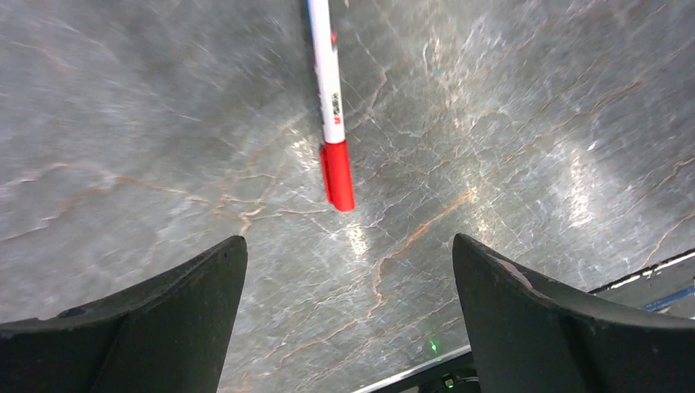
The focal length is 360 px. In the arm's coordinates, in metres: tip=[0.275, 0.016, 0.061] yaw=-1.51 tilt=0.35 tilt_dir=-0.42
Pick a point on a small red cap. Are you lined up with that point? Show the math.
Small red cap: pixel (333, 151)
Going straight down, the gripper lands at: (333, 187)
Offset right in the picture ≈ 0.001 m
Offset up in the picture ≈ 0.020 m
Picture right, in the arm's axes = (cos(yaw), sin(yaw)) = (cos(-1.51), sin(-1.51)) = (0.061, -0.998)
Picture up, in the arm's axes = (-sin(yaw), cos(yaw)) = (0.998, 0.061)
Move = offset right × picture right + offset up × picture up = 0.001 × (0.061, -0.998) + 0.020 × (0.998, 0.061) = (0.020, 0.000) m
New position = tip + move = (0.275, 0.016) + (0.020, 0.000) = (0.295, 0.016) m
Distance to move = √(0.020² + 0.000²) = 0.02000 m
Lined up (within 0.02 m)? 0.02000 ≥ 0.02, so no
